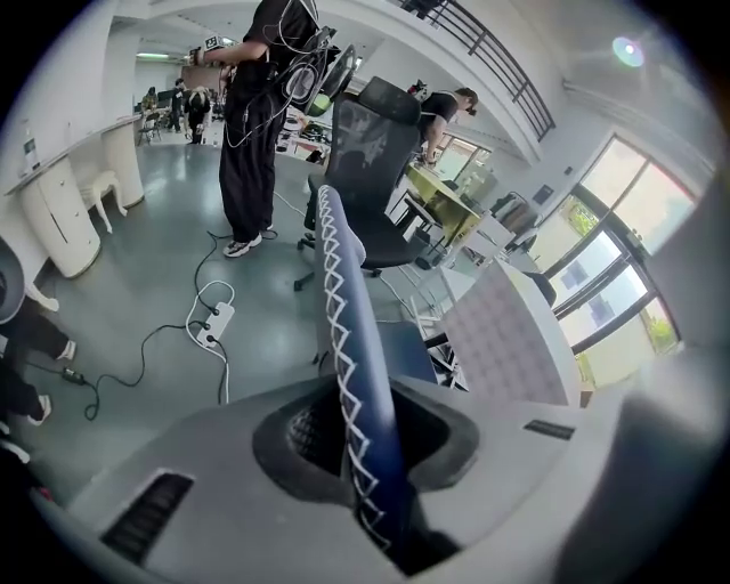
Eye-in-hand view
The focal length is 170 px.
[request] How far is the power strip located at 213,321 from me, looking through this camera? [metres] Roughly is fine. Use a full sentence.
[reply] The power strip located at 213,321 sits 0.69 m from the camera.
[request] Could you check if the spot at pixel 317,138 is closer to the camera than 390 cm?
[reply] Yes
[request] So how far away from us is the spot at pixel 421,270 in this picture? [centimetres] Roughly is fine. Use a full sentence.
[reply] Along the camera's viewing axis, the spot at pixel 421,270 is 177 cm out.
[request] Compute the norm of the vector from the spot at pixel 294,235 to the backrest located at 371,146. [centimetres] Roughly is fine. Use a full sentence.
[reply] Measured point to point, the spot at pixel 294,235 and the backrest located at 371,146 are 87 cm apart.
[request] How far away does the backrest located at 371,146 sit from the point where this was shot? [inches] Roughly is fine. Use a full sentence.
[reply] From the viewpoint of this photo, the backrest located at 371,146 is 30 in away.
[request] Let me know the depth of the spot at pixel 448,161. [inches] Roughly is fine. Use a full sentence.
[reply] The estimated depth of the spot at pixel 448,161 from the camera is 187 in.
